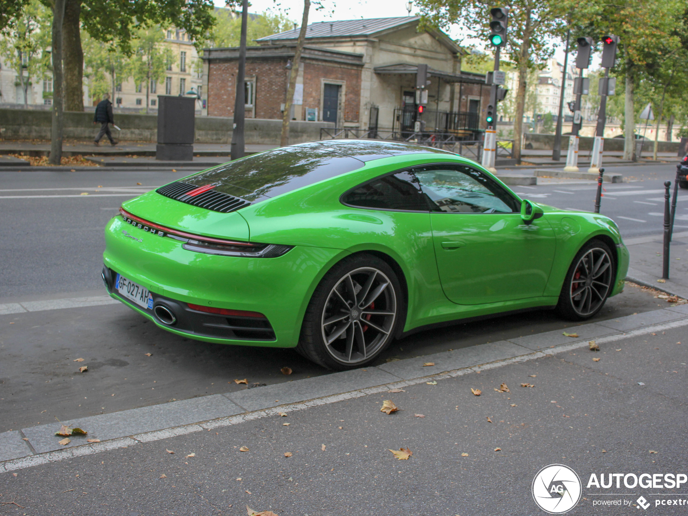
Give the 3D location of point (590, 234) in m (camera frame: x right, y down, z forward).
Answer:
(2.07, -0.20, 5.66)

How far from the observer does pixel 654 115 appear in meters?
45.8

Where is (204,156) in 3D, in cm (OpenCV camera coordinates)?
(-476, -347, 2267)

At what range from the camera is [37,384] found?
381cm

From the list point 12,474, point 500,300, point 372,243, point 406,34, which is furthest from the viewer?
point 406,34

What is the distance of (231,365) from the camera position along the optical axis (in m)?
4.35

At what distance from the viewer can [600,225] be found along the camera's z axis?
5801 millimetres

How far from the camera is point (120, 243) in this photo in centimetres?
434

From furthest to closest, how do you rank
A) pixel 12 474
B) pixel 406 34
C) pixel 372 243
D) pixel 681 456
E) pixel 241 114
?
pixel 406 34
pixel 241 114
pixel 372 243
pixel 681 456
pixel 12 474

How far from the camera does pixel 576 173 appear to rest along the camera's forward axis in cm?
2391

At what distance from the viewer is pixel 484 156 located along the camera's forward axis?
22.0m

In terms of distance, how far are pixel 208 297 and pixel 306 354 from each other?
2.47ft

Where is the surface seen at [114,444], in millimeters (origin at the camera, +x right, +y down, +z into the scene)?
(-1097, 889, 3158)

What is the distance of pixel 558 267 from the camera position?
5.48 meters

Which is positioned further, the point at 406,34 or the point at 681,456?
the point at 406,34

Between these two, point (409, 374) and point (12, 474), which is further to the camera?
point (409, 374)

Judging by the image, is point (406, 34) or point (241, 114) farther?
point (406, 34)

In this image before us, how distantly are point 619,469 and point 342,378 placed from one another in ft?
5.38

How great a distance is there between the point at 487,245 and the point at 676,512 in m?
2.27

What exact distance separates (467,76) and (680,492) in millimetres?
42498

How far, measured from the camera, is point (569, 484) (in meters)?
3.15

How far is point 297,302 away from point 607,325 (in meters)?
3.23

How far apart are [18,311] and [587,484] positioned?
4.16 m
